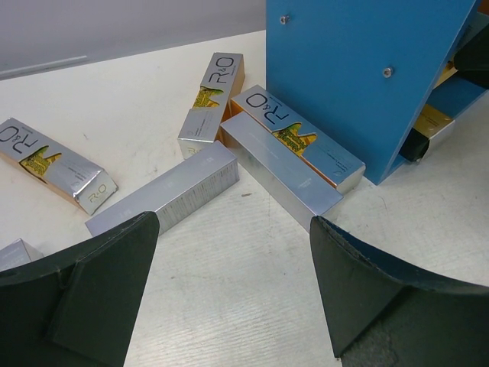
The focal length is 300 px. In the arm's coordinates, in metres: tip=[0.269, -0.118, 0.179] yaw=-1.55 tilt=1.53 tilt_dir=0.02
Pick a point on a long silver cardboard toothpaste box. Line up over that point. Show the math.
Long silver cardboard toothpaste box: at (176, 194)
Spot straight below the gripper: (247, 310)
Offset right in the picture ≈ -0.074 m
Offset up in the picture ≈ 0.103 m
Picture right, in the arm's axes = (cos(yaw), sin(yaw)) = (cos(-1.55), sin(-1.55)) = (0.021, -1.000)
Picture up, in the arm's axes = (-sin(yaw), cos(yaw)) = (1.000, 0.021)
Move = offset right × picture right + offset up × picture up = -0.074 × (0.021, -1.000) + 0.103 × (1.000, 0.021) = (0.101, 0.076) m
New position = tip + move = (0.269, -0.118) + (0.101, 0.076) = (0.370, -0.042) m
Length of the move = √(0.101² + 0.076²) = 0.126 m
Lined up before the move (within 0.02 m)? 0.126 ≥ 0.02, so no
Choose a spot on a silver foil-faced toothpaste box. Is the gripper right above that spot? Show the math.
Silver foil-faced toothpaste box: at (289, 180)
Spot straight below the gripper: (247, 310)
Offset right in the picture ≈ 0.043 m
Offset up in the picture ≈ 0.118 m
Picture right, in the arm's axes = (cos(yaw), sin(yaw)) = (cos(-1.55), sin(-1.55)) = (0.021, -1.000)
Picture up, in the arm's axes = (-sin(yaw), cos(yaw)) = (1.000, 0.021)
Move = offset right × picture right + offset up × picture up = 0.043 × (0.021, -1.000) + 0.118 × (1.000, 0.021) = (0.119, -0.041) m
New position = tip + move = (0.269, -0.118) + (0.119, -0.041) = (0.388, -0.159) m
Length of the move = √(0.119² + (-0.041)²) = 0.126 m
Lined up (within 0.02 m)? 0.126 ≥ 0.02, so no
